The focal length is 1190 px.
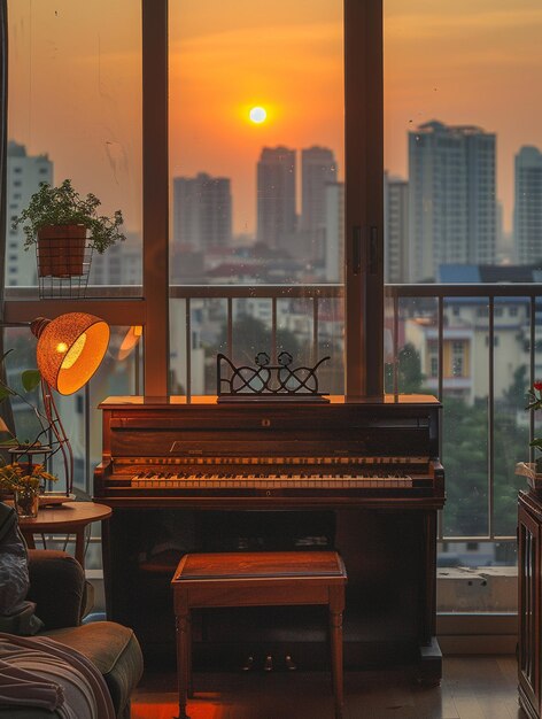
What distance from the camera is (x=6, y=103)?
14.6 ft

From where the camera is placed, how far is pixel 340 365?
4656 millimetres

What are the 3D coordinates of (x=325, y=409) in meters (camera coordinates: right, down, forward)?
(0.19, 0.17, 4.12)

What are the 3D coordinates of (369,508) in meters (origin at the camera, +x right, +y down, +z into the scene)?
(0.33, 0.50, 3.97)

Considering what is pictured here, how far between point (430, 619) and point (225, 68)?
222 centimetres

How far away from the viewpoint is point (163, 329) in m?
4.59

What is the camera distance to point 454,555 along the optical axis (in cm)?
470

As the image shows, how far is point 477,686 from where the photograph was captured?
13.5 ft

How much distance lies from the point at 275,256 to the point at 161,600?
1389 mm

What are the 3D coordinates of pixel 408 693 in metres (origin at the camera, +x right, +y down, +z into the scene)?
(0.46, 1.13, 4.02)

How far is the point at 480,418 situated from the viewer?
4.70 metres

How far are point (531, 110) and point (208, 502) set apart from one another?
1.96 meters

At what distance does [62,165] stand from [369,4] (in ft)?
4.34

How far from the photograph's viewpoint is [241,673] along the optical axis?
4.18 metres

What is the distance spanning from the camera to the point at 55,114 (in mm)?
4594

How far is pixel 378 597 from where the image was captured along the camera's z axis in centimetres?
413

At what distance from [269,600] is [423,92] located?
6.79 feet

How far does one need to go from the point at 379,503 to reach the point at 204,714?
89 cm
